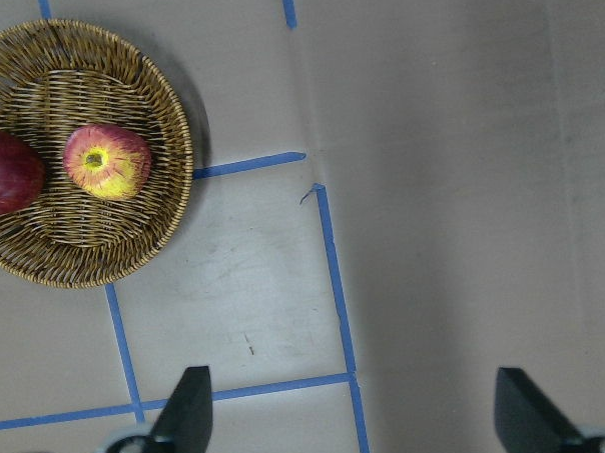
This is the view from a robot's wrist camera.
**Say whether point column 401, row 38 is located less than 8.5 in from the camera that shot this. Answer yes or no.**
No

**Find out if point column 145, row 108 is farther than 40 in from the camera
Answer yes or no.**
No

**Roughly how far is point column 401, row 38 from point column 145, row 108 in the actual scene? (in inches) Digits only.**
9.9

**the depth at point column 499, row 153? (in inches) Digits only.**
17.5

